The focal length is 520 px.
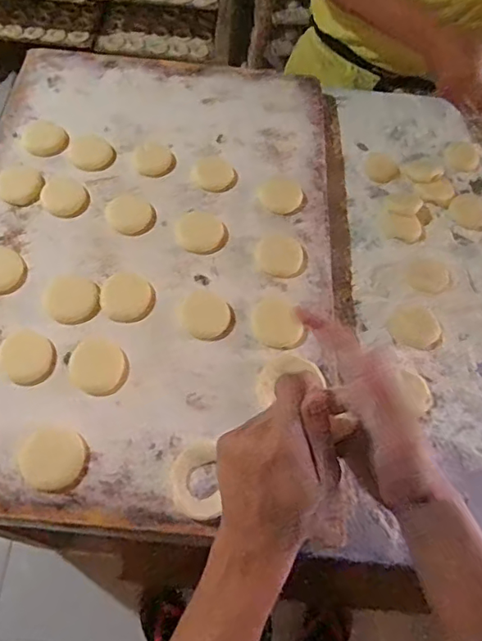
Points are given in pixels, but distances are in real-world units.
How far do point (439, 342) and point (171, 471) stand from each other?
34.3 cm

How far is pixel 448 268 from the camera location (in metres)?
0.662

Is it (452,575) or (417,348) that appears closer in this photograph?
(452,575)

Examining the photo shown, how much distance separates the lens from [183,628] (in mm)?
391

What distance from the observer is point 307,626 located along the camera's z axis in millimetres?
656

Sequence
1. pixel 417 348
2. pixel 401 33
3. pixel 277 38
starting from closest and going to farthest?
pixel 417 348 < pixel 401 33 < pixel 277 38

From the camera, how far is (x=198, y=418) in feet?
1.703

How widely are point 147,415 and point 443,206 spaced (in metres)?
0.476

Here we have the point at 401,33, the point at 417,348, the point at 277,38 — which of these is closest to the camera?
the point at 417,348

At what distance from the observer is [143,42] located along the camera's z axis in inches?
68.36

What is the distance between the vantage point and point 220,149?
2.144ft

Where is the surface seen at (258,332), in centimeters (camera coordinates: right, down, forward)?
(1.8, 1.1, 56.6)

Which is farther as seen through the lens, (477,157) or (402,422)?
(477,157)

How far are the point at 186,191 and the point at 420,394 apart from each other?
35.6 centimetres

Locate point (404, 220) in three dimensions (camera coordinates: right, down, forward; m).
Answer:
(0.212, -0.133, 0.684)

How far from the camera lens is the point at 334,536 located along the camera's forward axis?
0.508m

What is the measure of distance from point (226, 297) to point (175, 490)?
20.3cm

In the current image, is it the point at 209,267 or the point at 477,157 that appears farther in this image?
the point at 477,157

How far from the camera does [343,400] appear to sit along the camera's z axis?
1.381 ft

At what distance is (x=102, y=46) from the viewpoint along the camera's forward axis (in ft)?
5.564

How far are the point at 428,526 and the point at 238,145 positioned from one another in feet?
1.544

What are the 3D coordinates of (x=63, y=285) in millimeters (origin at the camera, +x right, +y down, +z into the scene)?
(-196, -39, 556)

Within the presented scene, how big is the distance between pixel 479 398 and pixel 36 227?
0.537 meters
